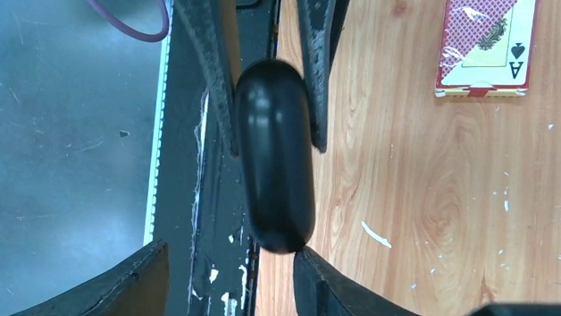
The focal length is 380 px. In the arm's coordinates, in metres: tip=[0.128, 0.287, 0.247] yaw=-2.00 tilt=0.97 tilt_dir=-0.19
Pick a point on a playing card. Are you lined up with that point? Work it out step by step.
Playing card: at (488, 41)
Going straight down, the gripper lands at: (321, 235)
Error right in the image: about 0.140 m
Error up in the image: about 0.154 m
Image right, in the arm's axes = (cos(yaw), sin(yaw)) = (cos(-2.00), sin(-2.00)) = (-0.416, -0.909)
Image up, in the arm's axes = (-sin(yaw), cos(yaw)) = (0.909, -0.416)
Move = error right * image right + error up * image up = 0.140 * (-0.416, -0.909) + 0.154 * (0.909, -0.416) = (0.082, -0.191) m
New position = tip + move = (0.128, 0.287) + (0.082, -0.191) = (0.210, 0.096) m
Distance to move = sqrt(0.082^2 + (-0.191)^2) = 0.208 m
Lined up (within 0.02 m)? 0.208 >= 0.02, so no
